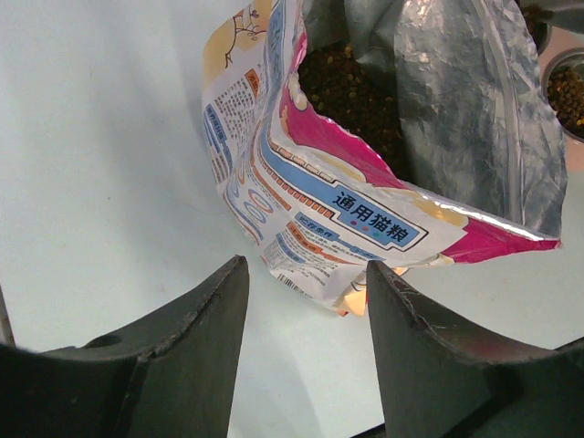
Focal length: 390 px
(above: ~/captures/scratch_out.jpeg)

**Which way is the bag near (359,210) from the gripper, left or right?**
right

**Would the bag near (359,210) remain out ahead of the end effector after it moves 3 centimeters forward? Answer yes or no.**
yes

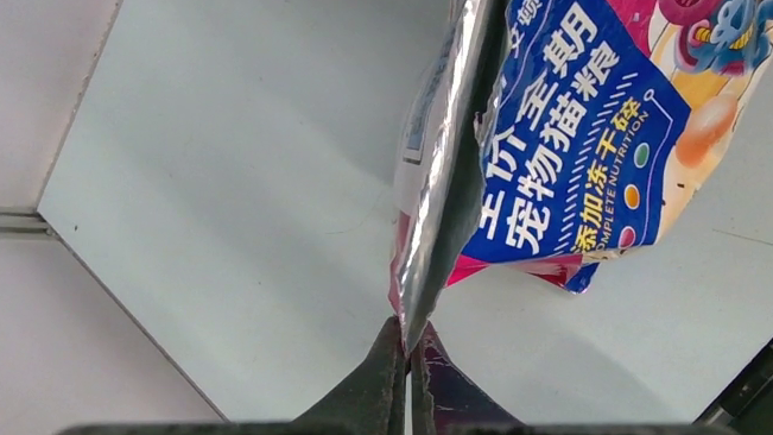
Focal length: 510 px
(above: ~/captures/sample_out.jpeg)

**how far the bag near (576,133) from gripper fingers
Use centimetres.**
~11.0 centimeters

